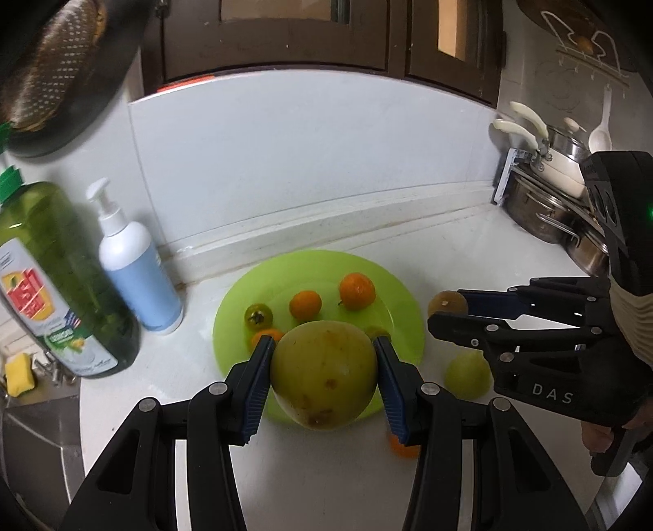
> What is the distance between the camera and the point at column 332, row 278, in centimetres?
That's 31.3 centimetres.
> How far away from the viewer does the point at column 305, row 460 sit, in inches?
Approximately 6.6 inches.
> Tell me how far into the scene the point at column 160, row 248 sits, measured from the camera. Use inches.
I'd say 10.8 inches.
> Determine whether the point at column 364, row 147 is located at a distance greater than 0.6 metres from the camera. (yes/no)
no
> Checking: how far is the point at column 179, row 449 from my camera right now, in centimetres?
Roughly 16.0 centimetres from the viewpoint.
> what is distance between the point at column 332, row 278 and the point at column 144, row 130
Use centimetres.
Best guess: 28.5 centimetres.
